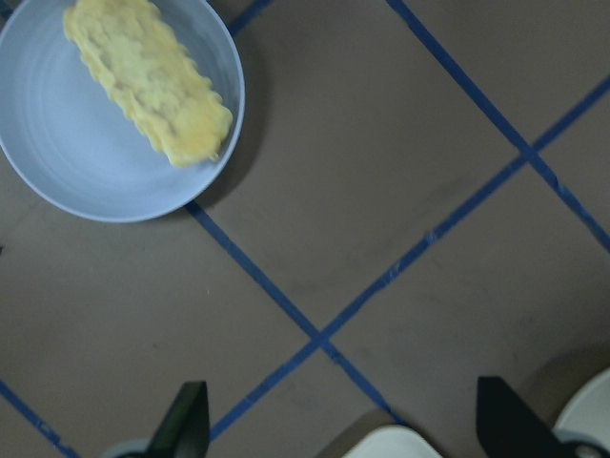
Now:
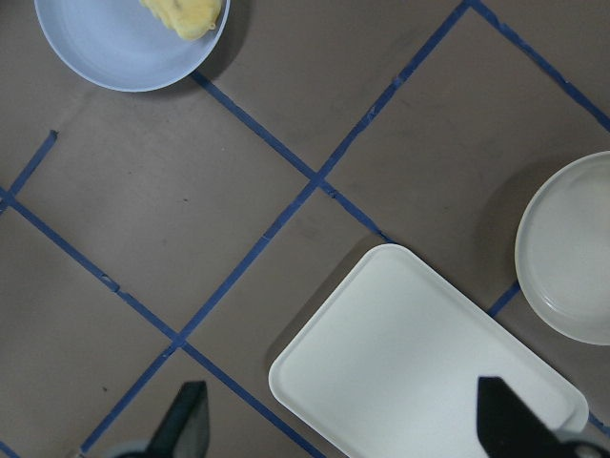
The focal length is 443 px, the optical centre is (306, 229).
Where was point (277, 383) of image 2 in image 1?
out of view
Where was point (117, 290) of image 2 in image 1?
[57, 442]
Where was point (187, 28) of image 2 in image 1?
[182, 157]
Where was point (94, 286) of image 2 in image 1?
[31, 435]
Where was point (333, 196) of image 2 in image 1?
[336, 360]
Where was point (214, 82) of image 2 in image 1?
[208, 211]
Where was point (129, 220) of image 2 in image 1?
[82, 362]
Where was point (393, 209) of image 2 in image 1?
[407, 384]
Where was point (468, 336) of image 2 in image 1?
out of view
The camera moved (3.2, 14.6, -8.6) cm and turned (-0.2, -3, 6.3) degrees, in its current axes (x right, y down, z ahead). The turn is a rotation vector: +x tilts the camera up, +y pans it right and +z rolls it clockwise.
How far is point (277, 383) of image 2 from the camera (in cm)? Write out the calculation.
Match in image 1: out of view, so can't triangulate
Estimated depth: about 49.8 cm
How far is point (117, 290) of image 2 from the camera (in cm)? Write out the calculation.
Match in image 1: (57, 442)
Lens distortion: small
Without the rotation = (57, 442) rotated by (0.2, 3, -6.3) degrees = (111, 459)
Disparity in y = 459 - 290 = 169 px
Pixels from centre = 459 - 229 = 230 px
Depth = (focal length * move down - pixels from centre * move ahead) / disparity = (443 * 14.6 - 230 * (-8.6)) / 169 = (6467.8 - (-1978)) / 169 = 8445.8 / 169 = 50.0 cm
